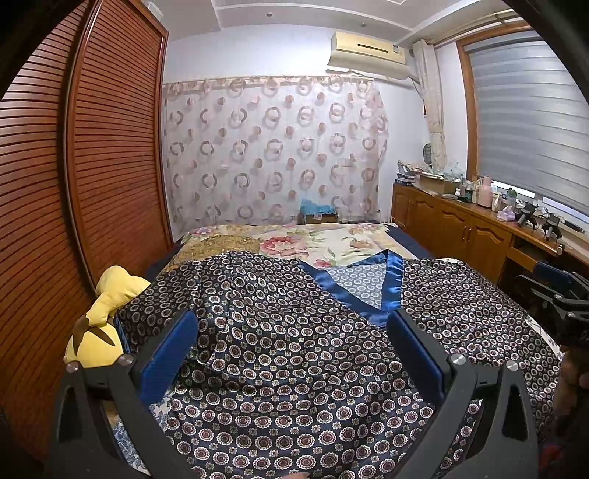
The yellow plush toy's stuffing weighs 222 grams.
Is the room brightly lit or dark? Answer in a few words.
Brightly lit
does the camera sit more than 60 centimetres from the floral cover at (317, 240)
Return a boolean.
true
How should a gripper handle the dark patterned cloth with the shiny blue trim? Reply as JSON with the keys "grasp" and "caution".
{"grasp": "pinch a loose fold or edge of the fabric", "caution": "lift slowly so the cloth does not snag or drag other things along"}
Distance of the wooden cabinet at (479, 228) from the lens? No need to be exact. Write numbers in words.
one hundred thirteen centimetres
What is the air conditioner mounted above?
The air conditioner is on the wall above the right end of the patterned curtain.
Kindly provide the distance between the wooden cabinet at (479, 228) and the floral cover at (317, 240). No need to be exact. Write numbers in words.
one hundred thirteen centimetres
Could you tell me how far apart the spot at pixel (362, 86) and the spot at pixel (356, 256) really are? No need to be exact. Write numbers in words.
one hundred eighty-two centimetres
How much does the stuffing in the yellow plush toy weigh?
The stuffing in the yellow plush toy weighs 222 grams.
